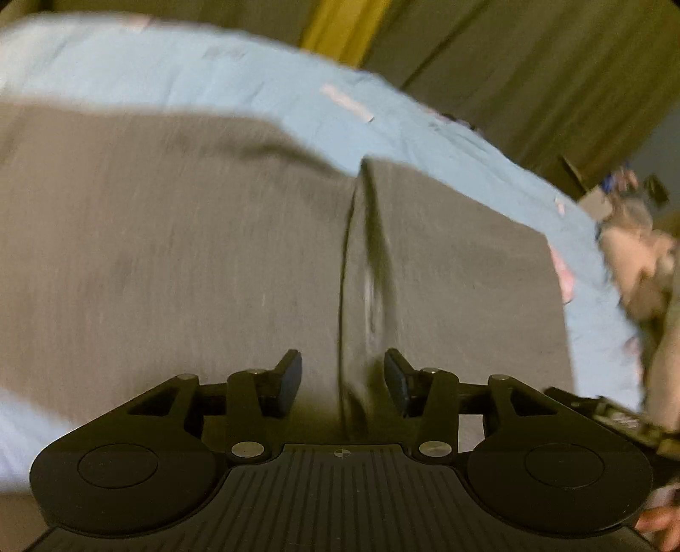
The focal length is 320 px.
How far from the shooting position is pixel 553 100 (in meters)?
0.996

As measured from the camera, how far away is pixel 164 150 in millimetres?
188

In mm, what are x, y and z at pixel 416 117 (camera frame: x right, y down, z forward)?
(128, -285, 489)

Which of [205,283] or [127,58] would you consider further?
[127,58]

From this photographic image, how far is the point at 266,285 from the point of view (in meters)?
0.180

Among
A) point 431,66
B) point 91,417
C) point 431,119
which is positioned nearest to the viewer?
point 91,417

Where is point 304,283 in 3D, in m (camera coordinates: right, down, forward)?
(-0.023, 0.001, 0.190)

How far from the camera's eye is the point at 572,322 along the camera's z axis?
1.245 feet

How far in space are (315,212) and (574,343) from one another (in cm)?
40.0

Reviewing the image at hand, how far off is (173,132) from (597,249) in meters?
0.853

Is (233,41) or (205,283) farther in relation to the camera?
(233,41)

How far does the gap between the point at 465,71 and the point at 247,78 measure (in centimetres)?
107.8

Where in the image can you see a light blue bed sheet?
(212, 71)

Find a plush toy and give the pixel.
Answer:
[641, 271]

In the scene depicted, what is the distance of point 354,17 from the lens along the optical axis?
80.7cm

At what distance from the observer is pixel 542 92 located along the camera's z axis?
981 mm

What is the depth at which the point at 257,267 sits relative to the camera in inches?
7.24

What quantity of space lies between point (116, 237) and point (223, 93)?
24.0 centimetres

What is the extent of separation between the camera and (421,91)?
3.602 feet
